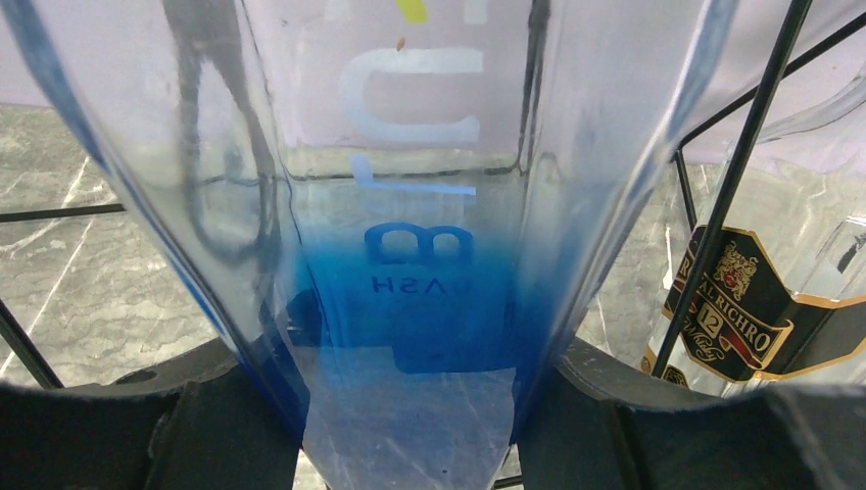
Q: The bottle near (774, 329): nearer than 7 centimeters to the end effector's fingertips? Return a boolean.
A: false
